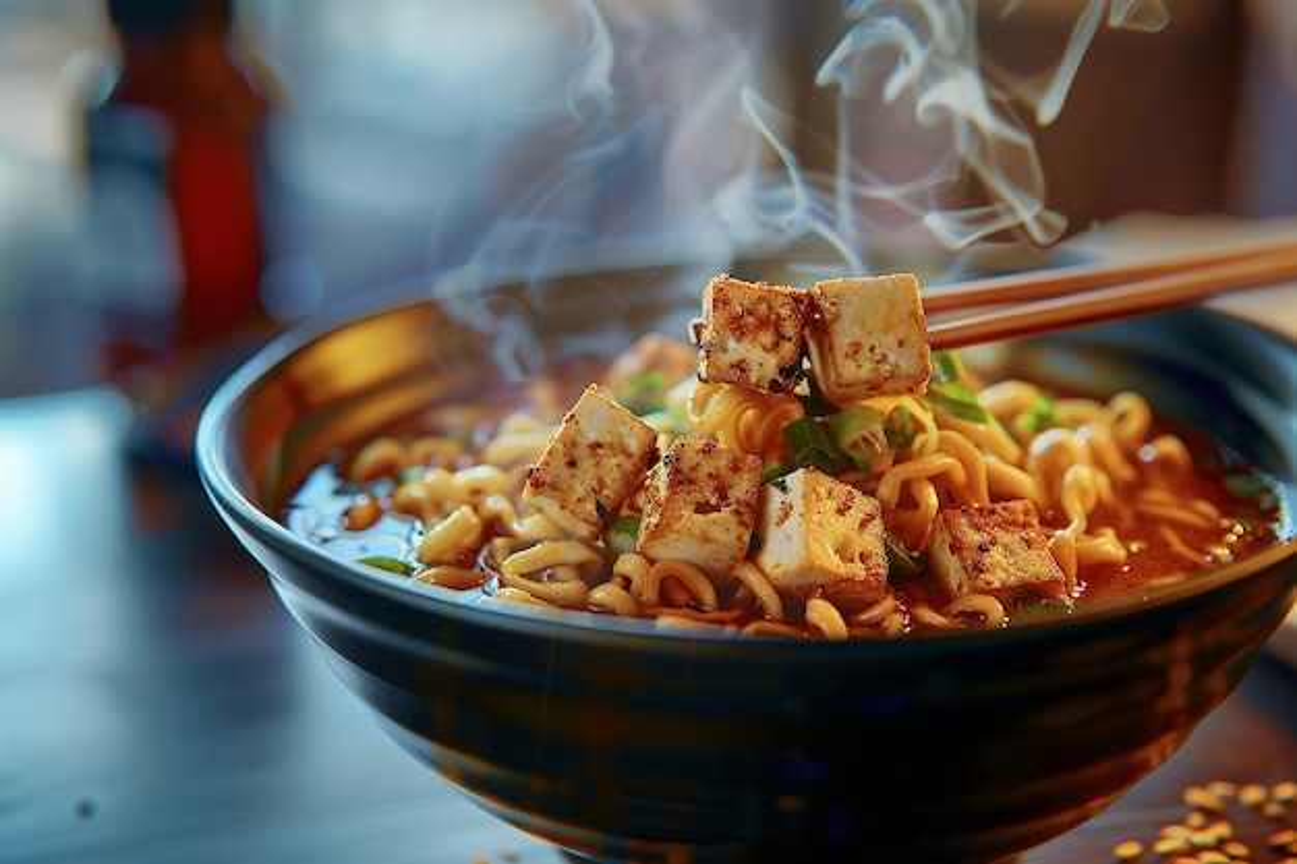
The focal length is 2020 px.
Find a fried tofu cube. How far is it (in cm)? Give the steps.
Pixel: (591, 465)
Edge pixels: (556, 523), (624, 409)
Span in the image = sqrt((624 - 556)^2 + (523 - 409)^2) = 133 px
True span: about 2.3 cm
Depth = focal length * true span / span in the image = 2020 * 2.3 / 133 = 34.9 cm
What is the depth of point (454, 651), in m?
0.290
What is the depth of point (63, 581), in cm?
46.8
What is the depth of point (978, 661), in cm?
27.7
